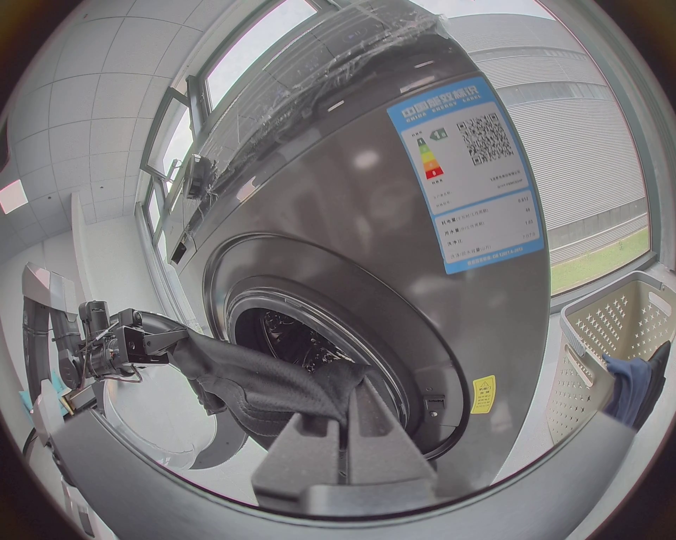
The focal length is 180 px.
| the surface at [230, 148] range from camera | 5.7 inches |
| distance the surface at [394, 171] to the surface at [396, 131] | 1.0 inches |
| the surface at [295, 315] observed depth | 7.2 inches |
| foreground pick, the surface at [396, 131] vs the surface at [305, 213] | The surface at [396, 131] |
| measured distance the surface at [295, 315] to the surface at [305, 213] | 4.1 inches |
